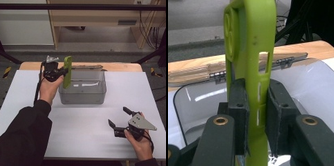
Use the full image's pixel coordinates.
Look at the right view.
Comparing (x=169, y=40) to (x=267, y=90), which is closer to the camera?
(x=267, y=90)

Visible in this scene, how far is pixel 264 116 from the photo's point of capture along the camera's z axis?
3.92 inches

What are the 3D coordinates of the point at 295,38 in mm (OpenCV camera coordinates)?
(364, -368, 1485)

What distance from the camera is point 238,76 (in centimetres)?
12.3

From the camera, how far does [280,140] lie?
0.081 meters

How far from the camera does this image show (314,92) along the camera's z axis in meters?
0.313

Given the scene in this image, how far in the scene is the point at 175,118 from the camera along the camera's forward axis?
0.875 ft

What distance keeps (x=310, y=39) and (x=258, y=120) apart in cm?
153.1

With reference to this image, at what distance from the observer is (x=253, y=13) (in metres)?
0.082

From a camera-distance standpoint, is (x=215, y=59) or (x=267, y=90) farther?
(x=215, y=59)

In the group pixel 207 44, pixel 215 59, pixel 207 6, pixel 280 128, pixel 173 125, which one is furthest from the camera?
pixel 207 6

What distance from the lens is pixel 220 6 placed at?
1927 mm

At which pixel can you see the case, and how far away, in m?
[251,67], 0.090 m

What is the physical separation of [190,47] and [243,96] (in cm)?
139.8

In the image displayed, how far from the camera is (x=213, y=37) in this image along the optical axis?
1.514 m

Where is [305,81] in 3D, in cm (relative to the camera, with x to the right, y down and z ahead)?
(9.7, -0.3, 32.1)

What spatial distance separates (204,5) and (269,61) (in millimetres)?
2042

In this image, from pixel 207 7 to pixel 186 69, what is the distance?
67.57 inches
